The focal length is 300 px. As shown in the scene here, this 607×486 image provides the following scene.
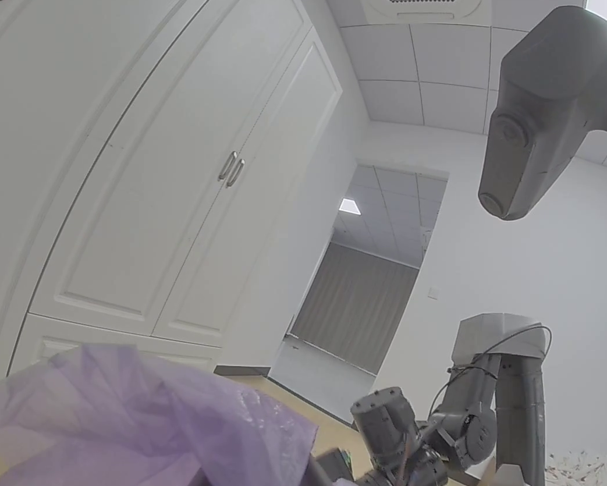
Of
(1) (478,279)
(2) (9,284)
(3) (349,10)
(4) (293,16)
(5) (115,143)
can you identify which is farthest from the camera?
(1) (478,279)

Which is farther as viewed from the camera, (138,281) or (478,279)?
(478,279)

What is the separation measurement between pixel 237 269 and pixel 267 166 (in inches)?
16.11

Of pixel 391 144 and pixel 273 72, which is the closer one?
pixel 273 72

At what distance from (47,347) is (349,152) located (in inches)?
114.08

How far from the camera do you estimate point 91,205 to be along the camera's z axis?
600 mm

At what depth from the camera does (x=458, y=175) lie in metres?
2.62

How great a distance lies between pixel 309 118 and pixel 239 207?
0.54 m

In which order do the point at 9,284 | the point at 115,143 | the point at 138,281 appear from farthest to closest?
the point at 138,281
the point at 115,143
the point at 9,284

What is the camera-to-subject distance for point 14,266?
0.46m

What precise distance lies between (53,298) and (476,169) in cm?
304.4

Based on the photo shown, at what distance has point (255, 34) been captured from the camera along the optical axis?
882mm

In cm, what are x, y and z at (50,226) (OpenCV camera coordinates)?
(-55.0, -4.6, 52.4)

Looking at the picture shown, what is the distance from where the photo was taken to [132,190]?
68.7 cm

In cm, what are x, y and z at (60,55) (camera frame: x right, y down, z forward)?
(-48.2, -40.5, 44.2)

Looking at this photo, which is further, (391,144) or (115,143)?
(391,144)

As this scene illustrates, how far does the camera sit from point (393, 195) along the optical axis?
4490 mm

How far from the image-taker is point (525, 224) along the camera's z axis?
7.346ft

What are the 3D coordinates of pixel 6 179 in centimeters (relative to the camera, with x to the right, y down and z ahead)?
(-57.9, -14.1, 41.9)

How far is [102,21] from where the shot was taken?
1.615ft

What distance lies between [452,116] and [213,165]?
2.56m

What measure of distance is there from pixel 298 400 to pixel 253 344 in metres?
0.63

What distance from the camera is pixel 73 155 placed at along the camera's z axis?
53.2 centimetres
